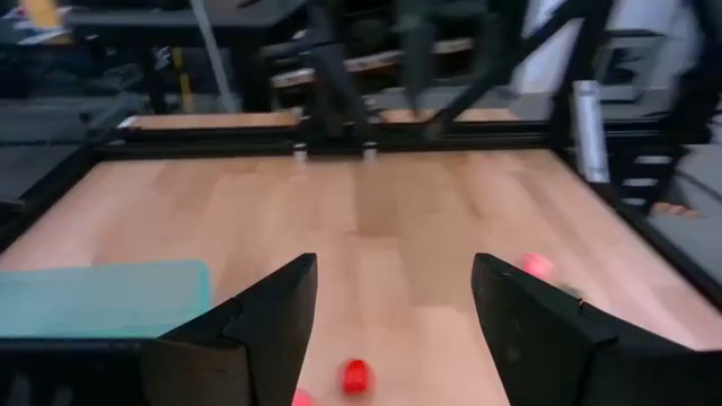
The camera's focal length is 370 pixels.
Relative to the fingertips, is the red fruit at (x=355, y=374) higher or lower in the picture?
In the picture, the red fruit at (x=355, y=374) appears lower than the fingertips.
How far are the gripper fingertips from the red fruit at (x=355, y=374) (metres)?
I estimate 0.188 m.
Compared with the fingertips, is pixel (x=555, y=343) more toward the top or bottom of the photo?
Pixel (x=555, y=343) is nearer the bottom of the photo than the fingertips.
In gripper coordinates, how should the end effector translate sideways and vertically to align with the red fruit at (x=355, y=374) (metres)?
Shift 0.017 m left and 0.151 m down.
